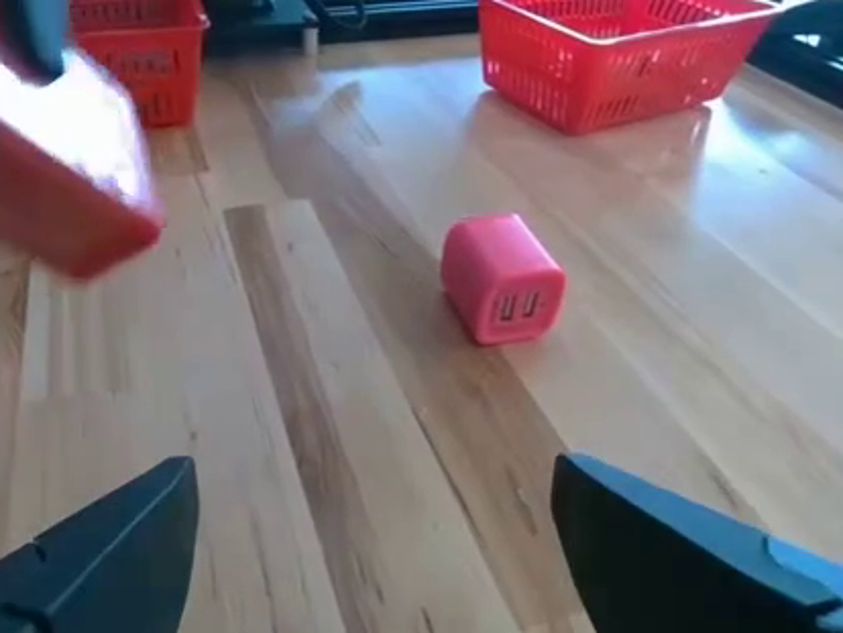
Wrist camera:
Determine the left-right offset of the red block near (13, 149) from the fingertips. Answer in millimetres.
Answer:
Left: 64mm
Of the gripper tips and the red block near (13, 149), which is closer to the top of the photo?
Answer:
The red block near (13, 149)
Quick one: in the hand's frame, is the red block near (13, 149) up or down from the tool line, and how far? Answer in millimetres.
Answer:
Up: 51mm
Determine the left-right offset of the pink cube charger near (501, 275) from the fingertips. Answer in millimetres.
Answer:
Right: 51mm
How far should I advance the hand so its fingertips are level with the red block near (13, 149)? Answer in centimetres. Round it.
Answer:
2cm
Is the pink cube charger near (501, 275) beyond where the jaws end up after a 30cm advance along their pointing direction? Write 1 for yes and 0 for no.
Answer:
0
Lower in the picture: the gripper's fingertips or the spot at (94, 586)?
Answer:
The spot at (94, 586)
